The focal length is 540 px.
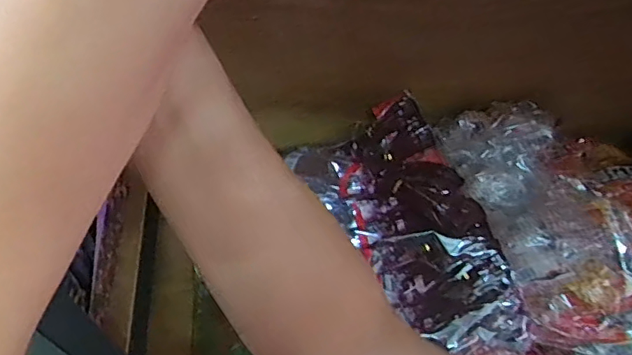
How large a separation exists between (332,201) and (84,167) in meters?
0.517

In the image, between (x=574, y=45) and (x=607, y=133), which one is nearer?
(x=574, y=45)

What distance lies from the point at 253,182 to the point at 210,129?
0.108 feet

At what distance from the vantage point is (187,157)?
23.3 cm

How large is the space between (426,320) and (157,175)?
0.424 m

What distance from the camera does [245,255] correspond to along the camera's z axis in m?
0.264

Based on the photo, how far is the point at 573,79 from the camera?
2.985 ft

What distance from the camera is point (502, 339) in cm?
57.0

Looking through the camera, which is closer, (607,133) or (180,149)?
(180,149)

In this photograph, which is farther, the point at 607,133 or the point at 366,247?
the point at 607,133

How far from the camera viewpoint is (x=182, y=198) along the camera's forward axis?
0.806 ft

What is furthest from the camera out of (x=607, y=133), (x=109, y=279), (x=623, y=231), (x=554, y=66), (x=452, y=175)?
(x=607, y=133)

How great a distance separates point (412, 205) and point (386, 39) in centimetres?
25.9

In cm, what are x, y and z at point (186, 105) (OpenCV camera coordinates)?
(-5.5, -3.0, 22.6)

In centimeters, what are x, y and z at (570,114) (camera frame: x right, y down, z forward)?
(49.0, -12.2, 103.4)

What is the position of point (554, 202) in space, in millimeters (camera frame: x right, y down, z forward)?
(333, 35, 750)

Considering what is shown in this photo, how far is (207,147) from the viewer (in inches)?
9.27

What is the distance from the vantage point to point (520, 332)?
58.8cm

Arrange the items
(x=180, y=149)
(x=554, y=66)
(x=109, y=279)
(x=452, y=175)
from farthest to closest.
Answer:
(x=554, y=66) → (x=452, y=175) → (x=109, y=279) → (x=180, y=149)

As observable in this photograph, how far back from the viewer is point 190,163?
0.235 metres

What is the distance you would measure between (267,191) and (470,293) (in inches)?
15.41

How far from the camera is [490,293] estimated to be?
579 millimetres
